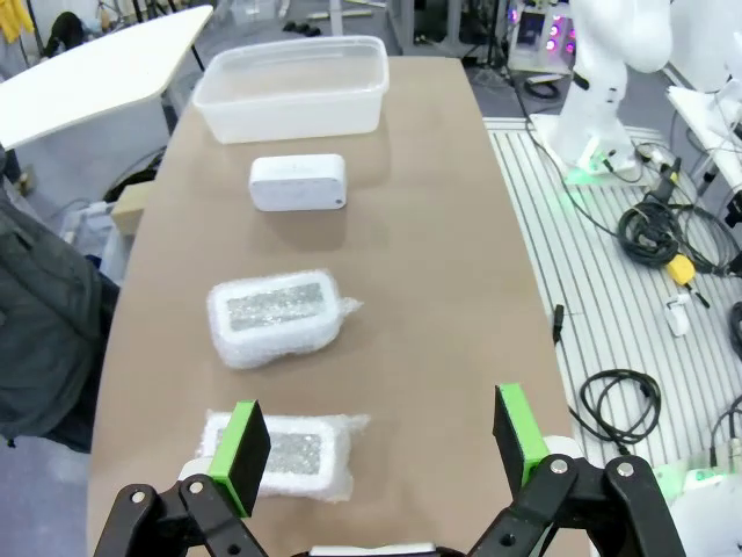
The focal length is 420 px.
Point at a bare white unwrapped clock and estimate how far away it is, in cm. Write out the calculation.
Location: (298, 183)
Edges: (249, 182), (346, 182)
Apparent span = 346 - 249 = 97 px
True span ≈ 13.4 cm
Depth = focal length · true span / apparent span = 420 · 13.4 / 97 = 58.0 cm
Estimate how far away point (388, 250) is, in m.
0.575
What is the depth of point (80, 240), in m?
1.762
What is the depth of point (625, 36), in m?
0.543
